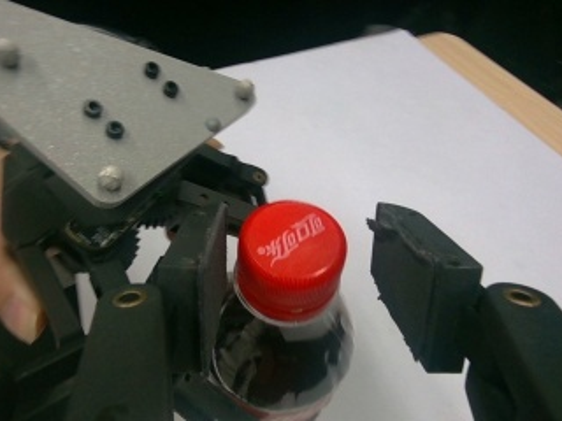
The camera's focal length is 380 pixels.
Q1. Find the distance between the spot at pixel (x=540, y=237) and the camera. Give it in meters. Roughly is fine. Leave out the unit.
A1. 0.35

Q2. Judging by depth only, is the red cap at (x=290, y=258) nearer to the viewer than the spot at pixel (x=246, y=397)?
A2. yes

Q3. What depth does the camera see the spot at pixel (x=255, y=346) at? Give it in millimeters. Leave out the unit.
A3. 125

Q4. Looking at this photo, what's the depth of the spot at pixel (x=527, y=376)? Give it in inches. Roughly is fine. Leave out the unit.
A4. 2

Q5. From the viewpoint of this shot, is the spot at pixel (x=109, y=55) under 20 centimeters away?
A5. yes

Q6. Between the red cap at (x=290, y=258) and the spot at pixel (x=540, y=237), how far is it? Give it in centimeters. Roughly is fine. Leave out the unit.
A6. 34

